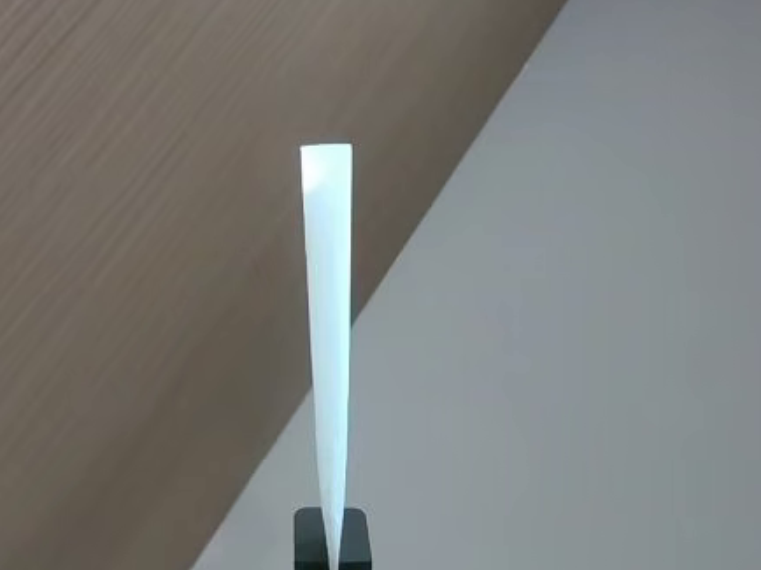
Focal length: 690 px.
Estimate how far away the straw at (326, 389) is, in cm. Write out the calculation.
Real size ≈ 8.7 cm
Endpoints: (326, 144), (326, 539)
Size in the image = 539 - 144 = 395 px
Depth = focal length · real size / size in the image = 690 · 8.7 / 395 = 15.2 cm
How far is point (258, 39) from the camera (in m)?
0.428
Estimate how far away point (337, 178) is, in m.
0.140
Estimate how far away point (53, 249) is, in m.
0.375
